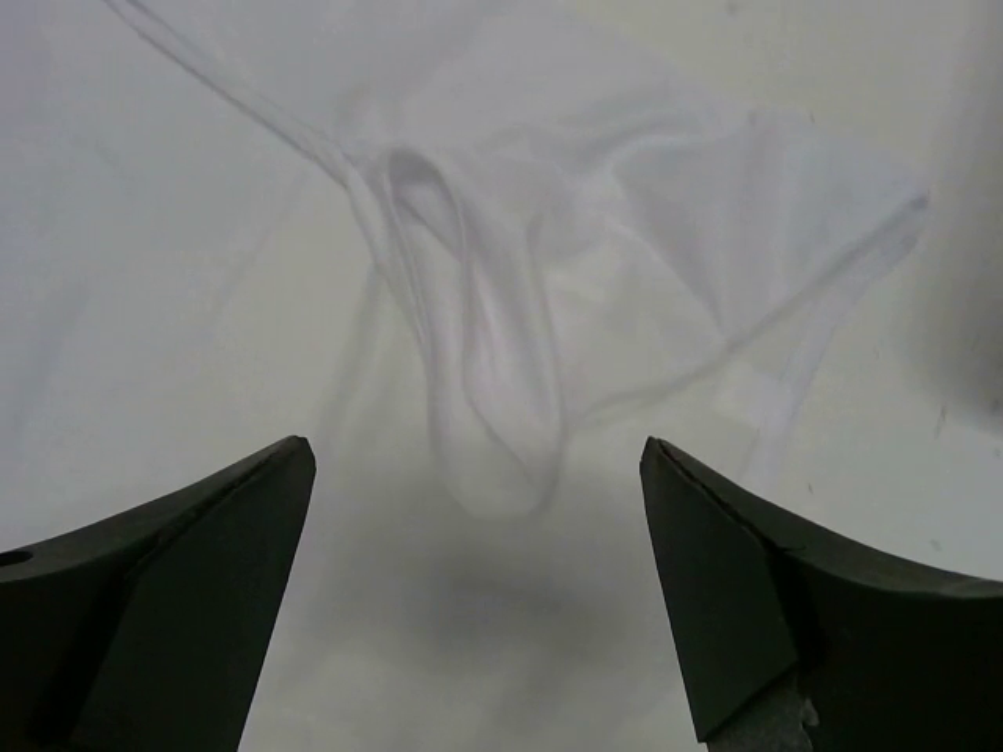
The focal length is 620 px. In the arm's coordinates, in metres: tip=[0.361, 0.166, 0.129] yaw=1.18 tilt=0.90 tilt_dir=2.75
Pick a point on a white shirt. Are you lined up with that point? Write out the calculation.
White shirt: pixel (488, 378)
Spot straight below the gripper: (488, 426)
Offset right in the picture ~ -0.001 m
Offset up in the picture ~ 0.021 m
Picture right, in the arm's axes = (cos(yaw), sin(yaw)) = (cos(1.18), sin(1.18)) = (0.381, 0.925)
Picture up, in the arm's axes = (-sin(yaw), cos(yaw)) = (-0.925, 0.381)
Move = offset right * picture right + offset up * picture up = -0.001 * (0.381, 0.925) + 0.021 * (-0.925, 0.381) = (-0.020, 0.007) m
Goal = tip + move = (0.361, 0.166) + (-0.020, 0.007) = (0.341, 0.173) m
Length of the move = sqrt((-0.020)**2 + 0.007**2) = 0.021 m
Lined up (within 0.02 m)? 0.021 >= 0.02, so no
